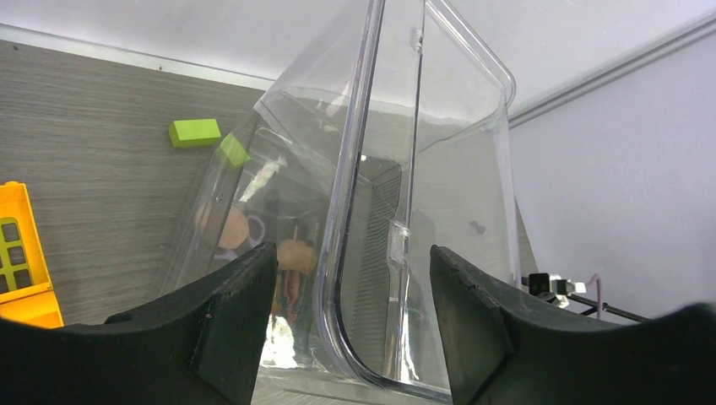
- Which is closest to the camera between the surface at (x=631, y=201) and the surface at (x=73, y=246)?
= surface at (x=73, y=246)
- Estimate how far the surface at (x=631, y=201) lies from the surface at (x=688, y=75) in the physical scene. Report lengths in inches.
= 10.6
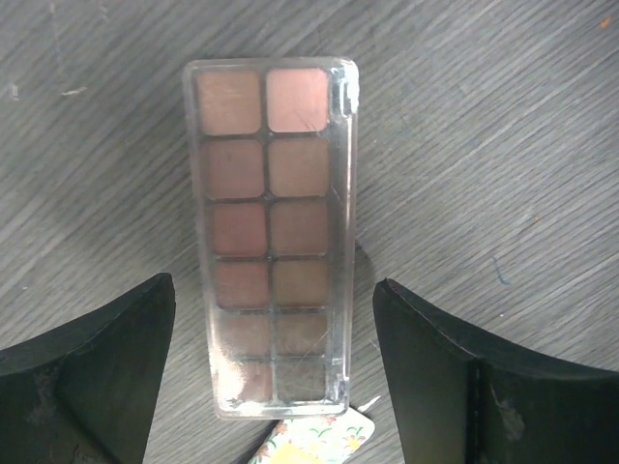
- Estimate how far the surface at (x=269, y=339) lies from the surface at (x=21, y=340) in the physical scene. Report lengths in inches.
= 3.9
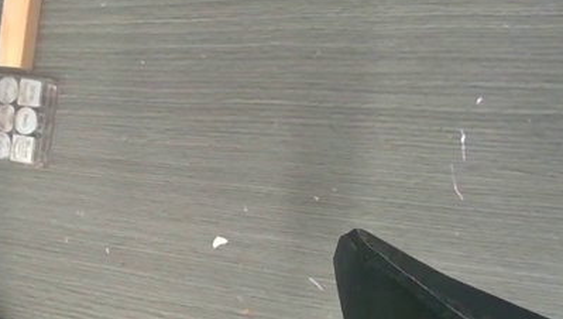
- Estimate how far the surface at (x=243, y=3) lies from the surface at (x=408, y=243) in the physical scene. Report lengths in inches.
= 6.9
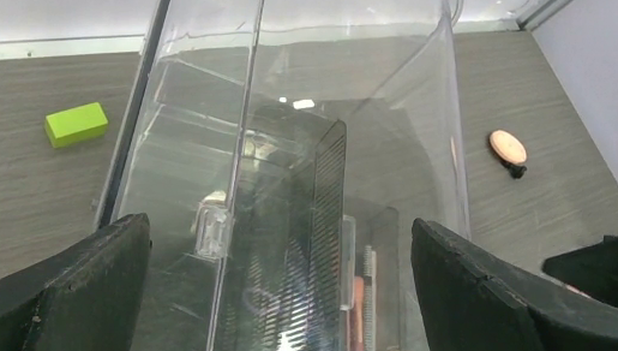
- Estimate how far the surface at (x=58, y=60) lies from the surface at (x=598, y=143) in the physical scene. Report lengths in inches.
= 33.8
